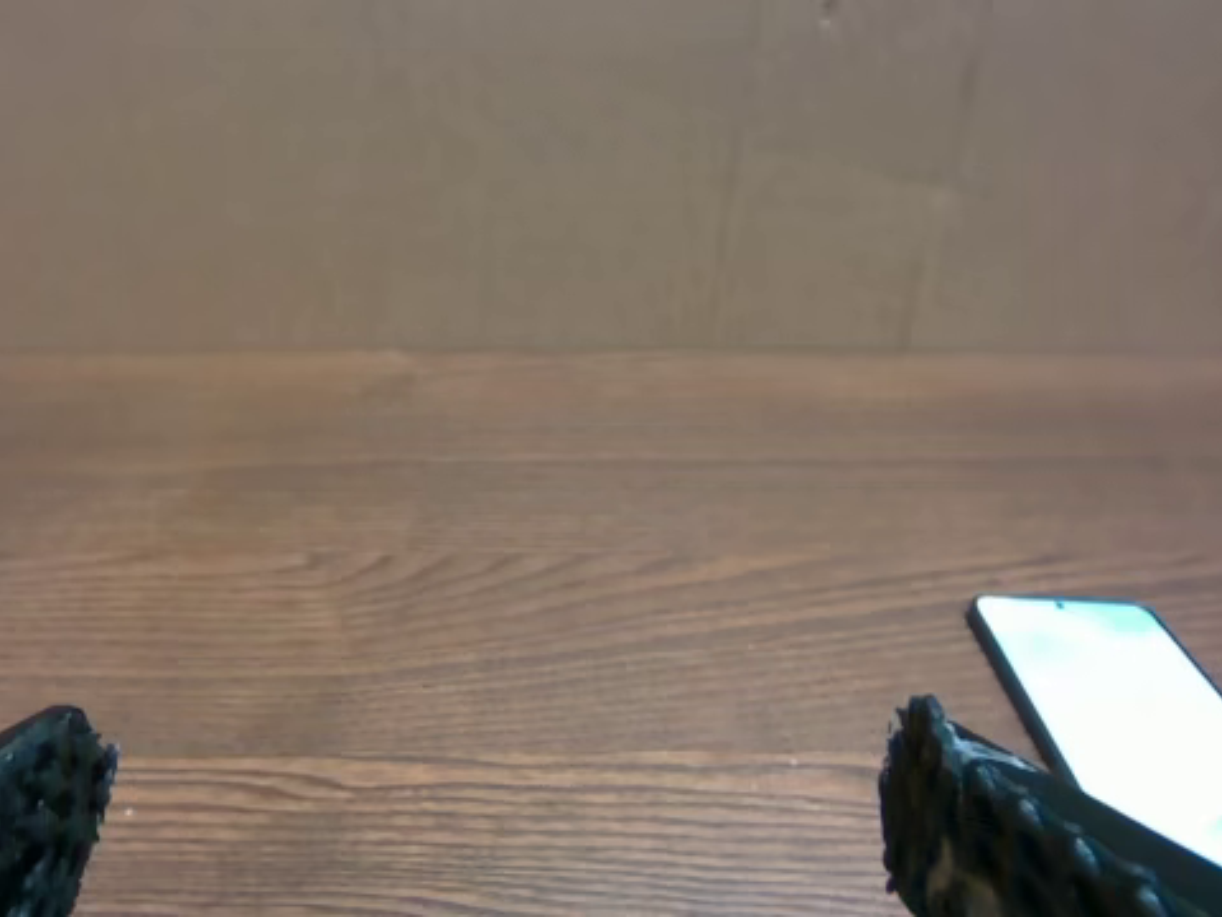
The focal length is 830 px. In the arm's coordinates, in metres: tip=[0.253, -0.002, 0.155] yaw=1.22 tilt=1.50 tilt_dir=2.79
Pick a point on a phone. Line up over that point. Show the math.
Phone: at (1141, 734)
Going straight down, the gripper lands: below the image
Error right in the image ≈ 0.234 m
Error up in the image ≈ 0.143 m
Image right, in the arm's axes = (cos(yaw), sin(yaw)) = (cos(1.22), sin(1.22)) = (0.344, 0.939)
Image up, in the arm's axes = (-sin(yaw), cos(yaw)) = (-0.939, 0.344)
Move = error right × image right + error up × image up = 0.234 × (0.344, 0.939) + 0.143 × (-0.939, 0.344) = (-0.054, 0.269) m
New position = tip + move = (0.253, -0.002) + (-0.054, 0.269) = (0.199, 0.267) m
Distance to move = √((-0.054)² + 0.269²) = 0.274 m
Lined up already (within 0.02 m)? 0.274 ≥ 0.02, so no
